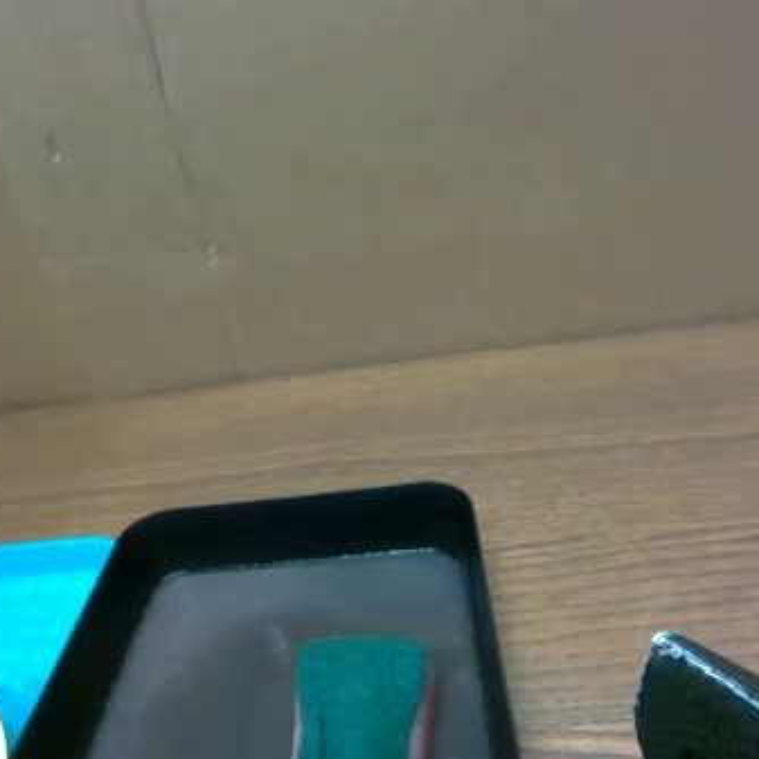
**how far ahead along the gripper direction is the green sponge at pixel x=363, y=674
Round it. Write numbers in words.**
fifteen centimetres

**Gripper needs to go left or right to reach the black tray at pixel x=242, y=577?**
left

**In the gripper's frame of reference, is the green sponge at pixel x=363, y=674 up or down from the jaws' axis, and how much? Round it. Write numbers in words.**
fifteen centimetres down

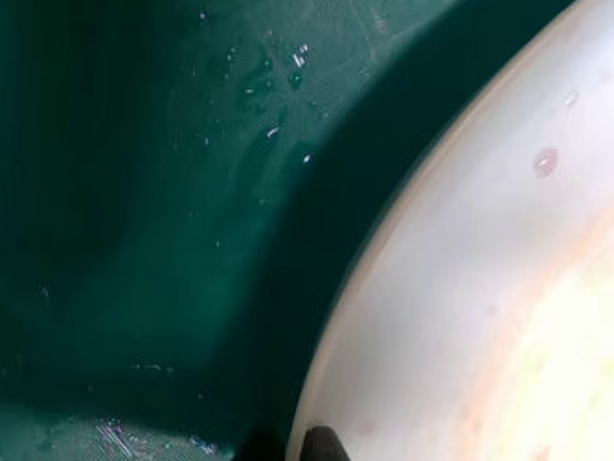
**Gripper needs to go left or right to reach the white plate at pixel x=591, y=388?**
right

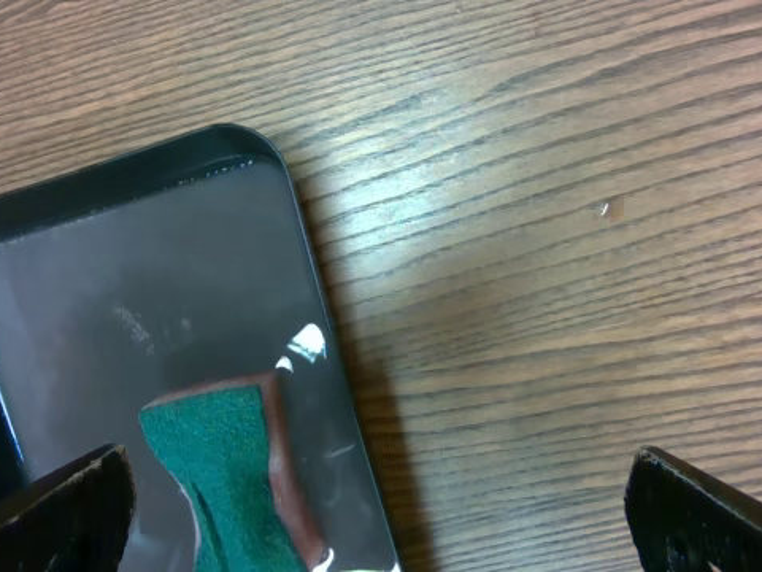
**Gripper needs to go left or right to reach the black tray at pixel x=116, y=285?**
left

